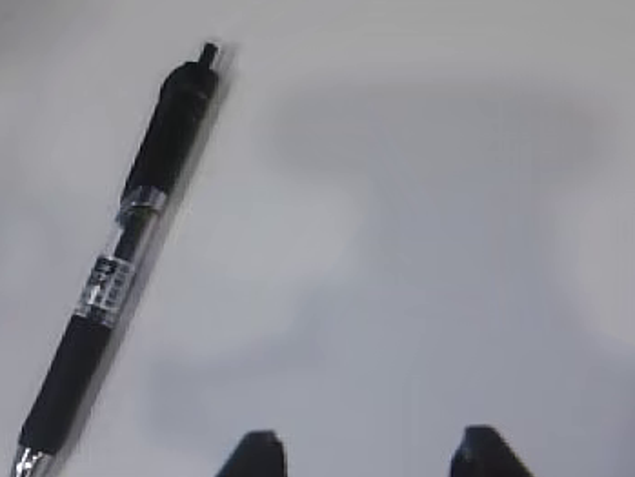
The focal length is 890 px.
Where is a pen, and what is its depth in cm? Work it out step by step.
Position in the image: (188, 91)
Opposite edges: (94, 267), (134, 284)
Apparent size = sqrt((134 - 94)^2 + (284 - 267)^2) = 43 px
Real size ≈ 1.2 cm
Distance from the camera = focal length * real size / apparent size = 890 * 1.2 / 43 = 24.8 cm
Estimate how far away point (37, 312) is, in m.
0.273
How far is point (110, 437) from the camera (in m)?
0.255
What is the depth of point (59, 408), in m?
0.250
